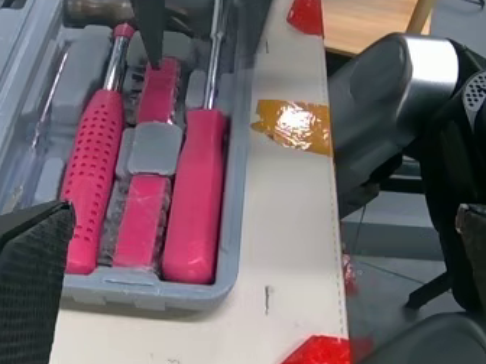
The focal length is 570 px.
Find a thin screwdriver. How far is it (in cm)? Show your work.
Location: (90, 169)
Edge pixels: (74, 143), (118, 152)
Size in the image = sqrt((118 - 74)^2 + (152 - 143)^2) = 45 px
Physical size: about 2.1 cm
Distance from the camera = focal length * physical size / size in the image = 570 * 2.1 / 45 = 26.6 cm
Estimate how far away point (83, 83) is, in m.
0.29
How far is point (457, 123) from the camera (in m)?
0.39
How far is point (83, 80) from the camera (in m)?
0.30
